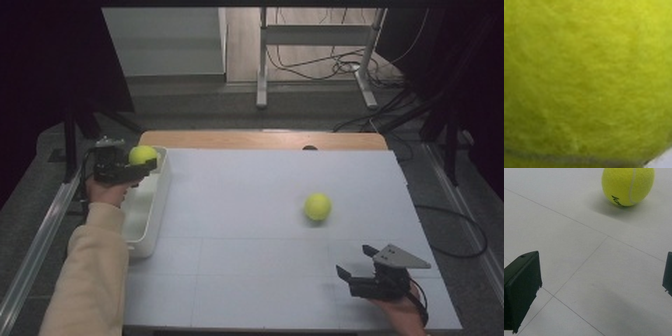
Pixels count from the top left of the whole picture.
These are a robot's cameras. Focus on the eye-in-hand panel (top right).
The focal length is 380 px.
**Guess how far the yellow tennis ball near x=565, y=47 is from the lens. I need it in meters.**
approx. 0.074 m

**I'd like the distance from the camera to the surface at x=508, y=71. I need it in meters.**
approx. 0.075 m

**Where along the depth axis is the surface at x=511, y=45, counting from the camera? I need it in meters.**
approx. 0.074 m

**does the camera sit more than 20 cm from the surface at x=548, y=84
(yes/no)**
no

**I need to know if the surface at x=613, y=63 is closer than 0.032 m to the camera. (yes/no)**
no

